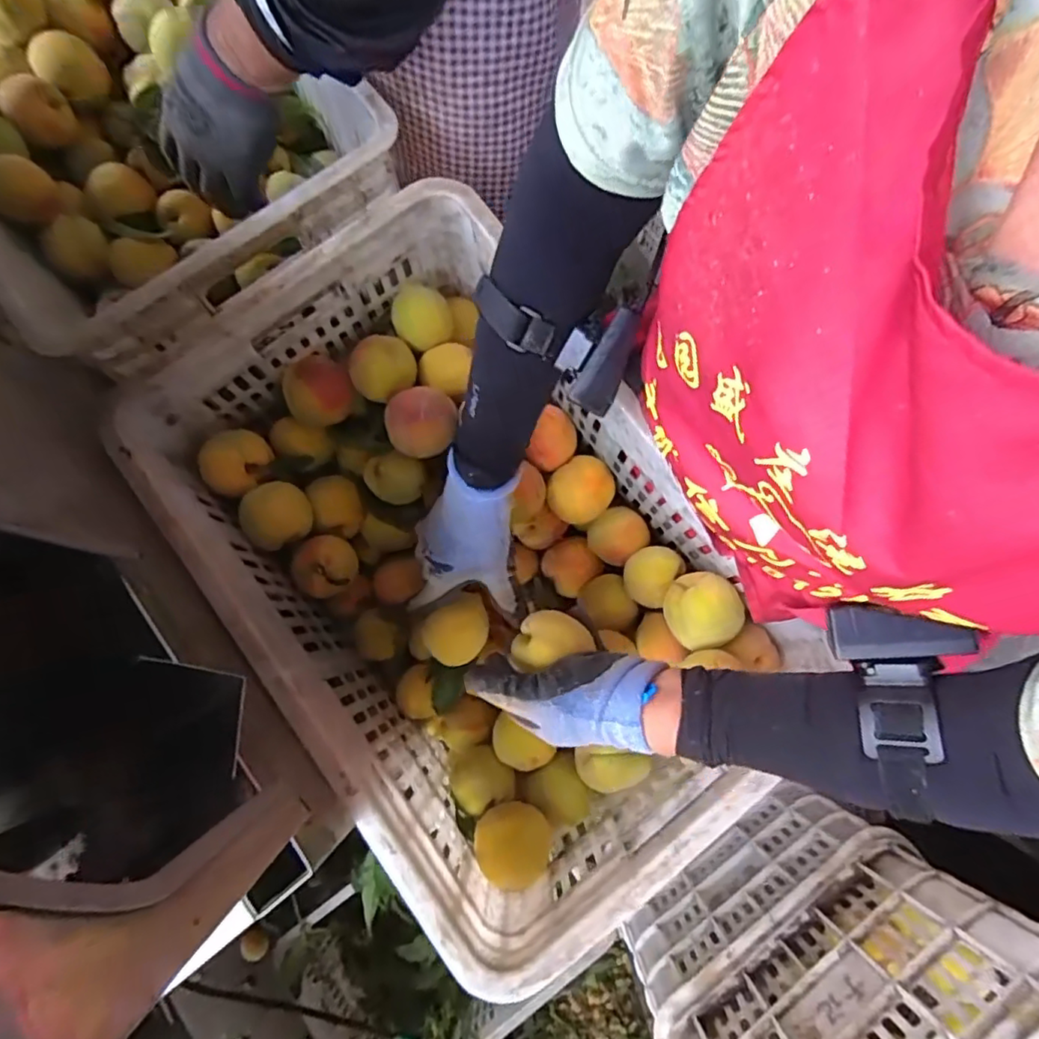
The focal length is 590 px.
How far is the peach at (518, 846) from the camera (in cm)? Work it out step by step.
Opposite edges: (513, 800), (513, 892)
True size ≈ 8.1 cm
Size in the image = 892 - 800 = 92 px
Distance from the camera = focal length · true size / size in the image = 590 · 8.1 / 92 = 51.9 cm
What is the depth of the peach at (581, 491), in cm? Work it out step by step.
Opposite edges: (553, 512), (609, 469)
True size ≈ 6.9 cm
Size in the image = √((609 - 553)² + (512 - 469)²) = 71 px
Distance from the camera = focal length · true size / size in the image = 590 · 6.9 / 71 = 57.3 cm
